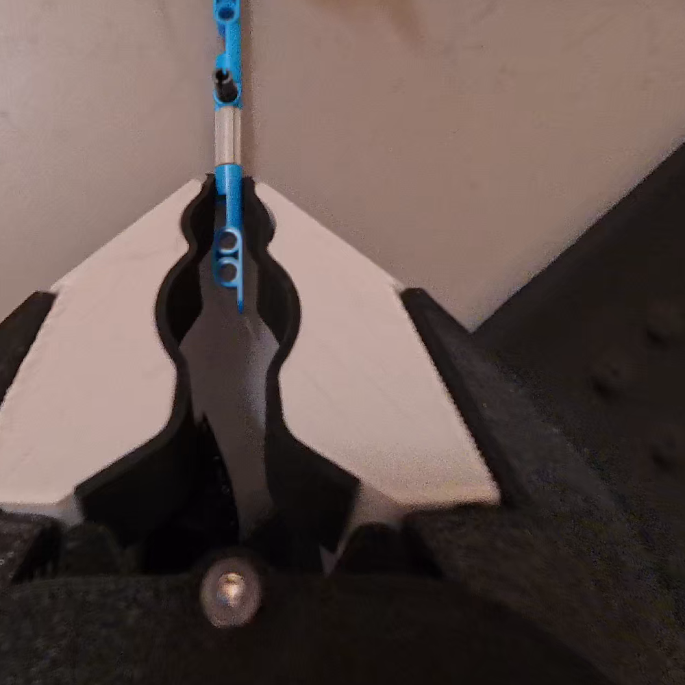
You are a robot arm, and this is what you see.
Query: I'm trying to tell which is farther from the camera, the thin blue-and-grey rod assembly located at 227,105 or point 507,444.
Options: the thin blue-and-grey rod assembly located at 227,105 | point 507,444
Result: the thin blue-and-grey rod assembly located at 227,105
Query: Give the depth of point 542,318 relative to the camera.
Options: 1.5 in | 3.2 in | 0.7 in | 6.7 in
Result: 6.7 in
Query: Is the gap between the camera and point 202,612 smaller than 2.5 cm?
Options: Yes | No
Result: No
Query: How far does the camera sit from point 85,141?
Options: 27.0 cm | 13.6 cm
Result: 13.6 cm
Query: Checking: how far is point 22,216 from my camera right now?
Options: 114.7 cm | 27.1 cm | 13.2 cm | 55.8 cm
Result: 13.2 cm
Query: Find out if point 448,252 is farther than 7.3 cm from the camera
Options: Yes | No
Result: Yes
